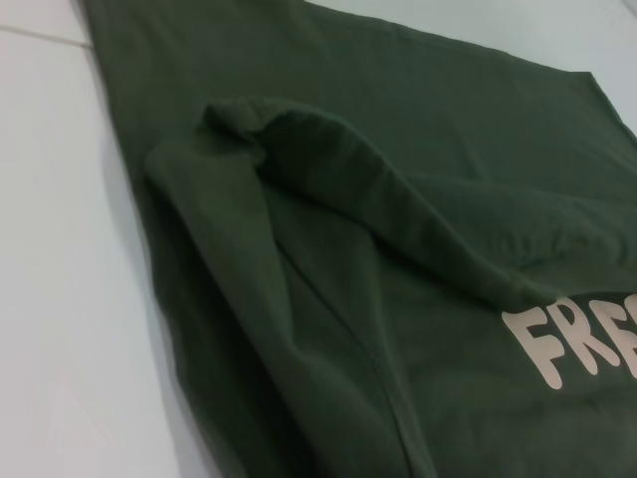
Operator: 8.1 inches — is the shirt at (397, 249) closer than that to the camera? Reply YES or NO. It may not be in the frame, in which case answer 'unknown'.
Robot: NO
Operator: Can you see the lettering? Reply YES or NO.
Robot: YES
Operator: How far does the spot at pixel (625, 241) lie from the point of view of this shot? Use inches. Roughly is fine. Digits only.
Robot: 16
